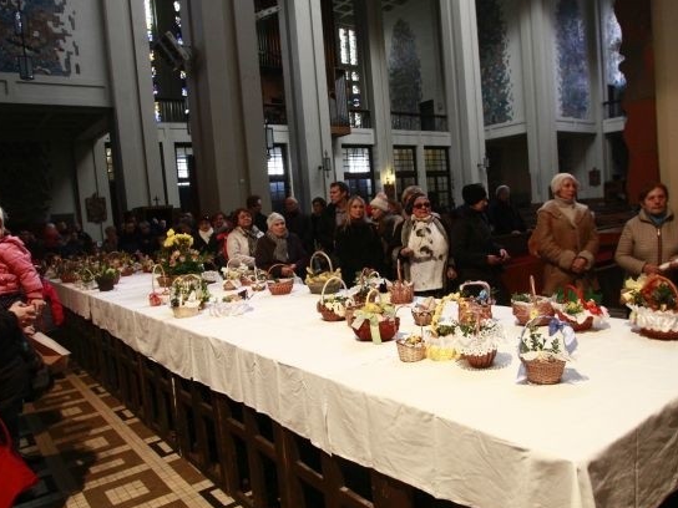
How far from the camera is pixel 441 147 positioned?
19.5 m

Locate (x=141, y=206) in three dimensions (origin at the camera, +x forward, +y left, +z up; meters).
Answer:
(11.46, 4.21, 1.02)

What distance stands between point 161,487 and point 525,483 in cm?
253

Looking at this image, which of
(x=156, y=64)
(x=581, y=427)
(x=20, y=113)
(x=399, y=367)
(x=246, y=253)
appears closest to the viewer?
(x=581, y=427)

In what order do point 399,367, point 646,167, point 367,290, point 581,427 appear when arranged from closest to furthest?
1. point 581,427
2. point 399,367
3. point 367,290
4. point 646,167

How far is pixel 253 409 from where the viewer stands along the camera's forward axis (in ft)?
8.33

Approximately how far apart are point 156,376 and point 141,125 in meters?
9.05

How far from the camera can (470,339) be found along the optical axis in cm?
193

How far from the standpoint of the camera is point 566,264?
3644 millimetres

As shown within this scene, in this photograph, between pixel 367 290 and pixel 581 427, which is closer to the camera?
pixel 581 427

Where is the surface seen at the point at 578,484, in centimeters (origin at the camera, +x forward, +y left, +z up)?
(124, -56, -54)

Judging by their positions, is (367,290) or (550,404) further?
(367,290)

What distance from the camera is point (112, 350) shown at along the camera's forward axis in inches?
183

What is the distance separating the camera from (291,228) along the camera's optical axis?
7.56 meters

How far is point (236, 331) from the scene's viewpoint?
2.88 metres

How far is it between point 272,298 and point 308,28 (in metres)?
8.93

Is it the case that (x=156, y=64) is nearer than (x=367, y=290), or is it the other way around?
(x=367, y=290)

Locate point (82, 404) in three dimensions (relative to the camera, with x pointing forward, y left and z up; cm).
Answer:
(483, 230, -135)

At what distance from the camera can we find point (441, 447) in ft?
5.15

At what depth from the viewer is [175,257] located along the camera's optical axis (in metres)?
4.20

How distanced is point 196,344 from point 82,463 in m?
1.45

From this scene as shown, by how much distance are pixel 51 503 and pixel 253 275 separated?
6.77ft

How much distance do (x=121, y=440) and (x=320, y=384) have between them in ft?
8.56
